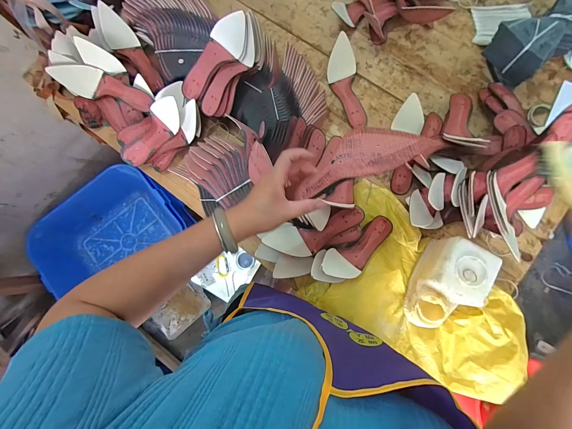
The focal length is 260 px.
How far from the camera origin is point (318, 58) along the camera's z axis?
0.77 meters

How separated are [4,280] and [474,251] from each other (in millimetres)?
1600

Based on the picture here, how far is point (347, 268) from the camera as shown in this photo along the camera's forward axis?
1.910 ft

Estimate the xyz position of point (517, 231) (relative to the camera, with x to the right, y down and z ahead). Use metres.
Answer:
(0.522, 0.038, 0.591)

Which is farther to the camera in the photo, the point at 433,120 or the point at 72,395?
the point at 433,120

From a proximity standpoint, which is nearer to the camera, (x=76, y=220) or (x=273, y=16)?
(x=273, y=16)

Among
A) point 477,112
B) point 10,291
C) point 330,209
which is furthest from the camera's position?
point 10,291

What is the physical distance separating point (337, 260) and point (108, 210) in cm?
121.2

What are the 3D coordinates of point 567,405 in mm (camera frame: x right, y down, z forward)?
(291, 197, 270)

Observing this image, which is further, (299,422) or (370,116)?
(370,116)

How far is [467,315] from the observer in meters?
0.61

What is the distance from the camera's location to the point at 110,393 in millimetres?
184

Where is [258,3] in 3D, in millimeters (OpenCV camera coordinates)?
(-87, -655, 813)

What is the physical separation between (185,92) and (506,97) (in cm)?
82.8

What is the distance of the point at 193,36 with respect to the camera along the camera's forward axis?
67.2 cm

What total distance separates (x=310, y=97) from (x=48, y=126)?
3.364 feet

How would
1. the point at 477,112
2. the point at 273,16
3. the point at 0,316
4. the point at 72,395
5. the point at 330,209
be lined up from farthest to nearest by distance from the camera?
the point at 0,316 > the point at 273,16 > the point at 477,112 > the point at 330,209 > the point at 72,395

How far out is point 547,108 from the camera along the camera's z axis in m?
0.71

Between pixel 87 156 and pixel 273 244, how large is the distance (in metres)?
1.09

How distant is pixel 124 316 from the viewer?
0.31m

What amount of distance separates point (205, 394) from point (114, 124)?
0.79 m

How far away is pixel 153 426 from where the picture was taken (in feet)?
0.53

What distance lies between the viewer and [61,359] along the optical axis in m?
0.21
